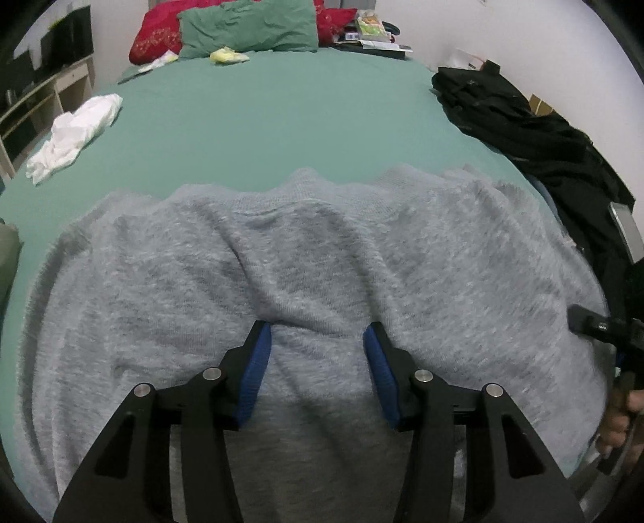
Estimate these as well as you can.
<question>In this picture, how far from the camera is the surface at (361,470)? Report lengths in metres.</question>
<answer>0.077 metres, roughly.</answer>
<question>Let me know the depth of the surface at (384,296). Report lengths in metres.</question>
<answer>I'd estimate 0.115 metres.</answer>
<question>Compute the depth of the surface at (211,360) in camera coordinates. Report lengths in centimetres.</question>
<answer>Estimated at 10.0 centimetres.</answer>
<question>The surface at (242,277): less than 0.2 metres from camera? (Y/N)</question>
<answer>Y</answer>
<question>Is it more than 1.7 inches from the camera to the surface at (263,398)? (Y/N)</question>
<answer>Y</answer>
